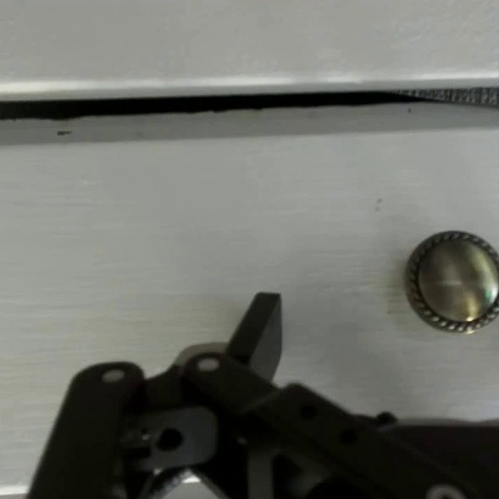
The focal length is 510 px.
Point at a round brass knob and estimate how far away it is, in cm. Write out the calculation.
Location: (457, 282)
Opposite edges: (455, 231), (455, 333)
Span in pixels = 333 - 231 = 102 px
Physical span ~ 3.1 cm
Depth = focal length * physical span / span in pixels = 510 * 3.1 / 102 = 15.5 cm
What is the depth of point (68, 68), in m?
0.166
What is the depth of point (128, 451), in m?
0.085
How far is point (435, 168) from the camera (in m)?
0.172
